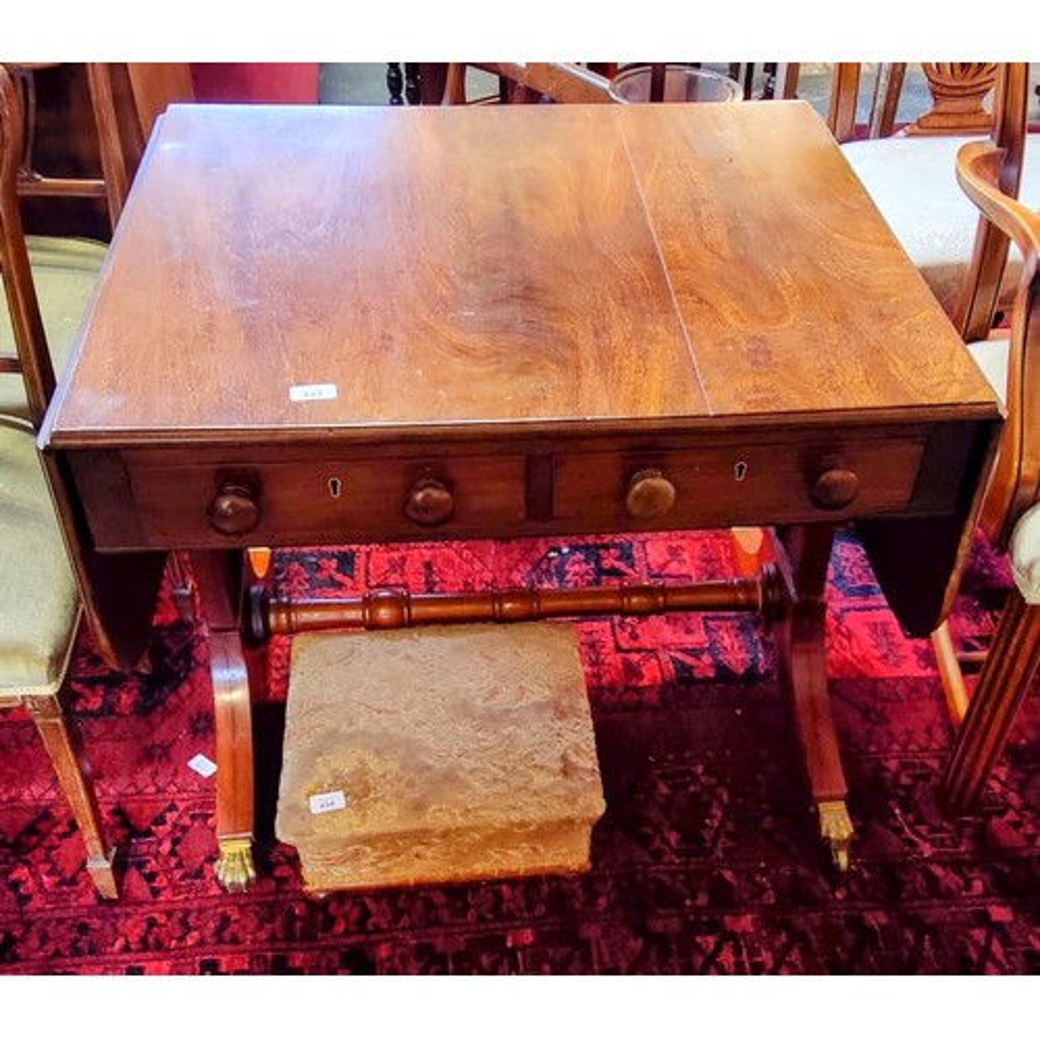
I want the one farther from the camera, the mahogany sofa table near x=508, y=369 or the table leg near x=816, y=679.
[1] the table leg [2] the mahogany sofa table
[1] the table leg
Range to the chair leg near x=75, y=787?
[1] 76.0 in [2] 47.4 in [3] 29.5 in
[1] 76.0 in
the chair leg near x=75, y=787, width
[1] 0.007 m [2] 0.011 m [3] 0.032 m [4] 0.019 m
[3] 0.032 m
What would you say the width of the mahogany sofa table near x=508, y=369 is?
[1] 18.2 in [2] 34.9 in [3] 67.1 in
[2] 34.9 in
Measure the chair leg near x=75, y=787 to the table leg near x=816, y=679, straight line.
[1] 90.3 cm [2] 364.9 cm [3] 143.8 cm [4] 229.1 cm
[1] 90.3 cm
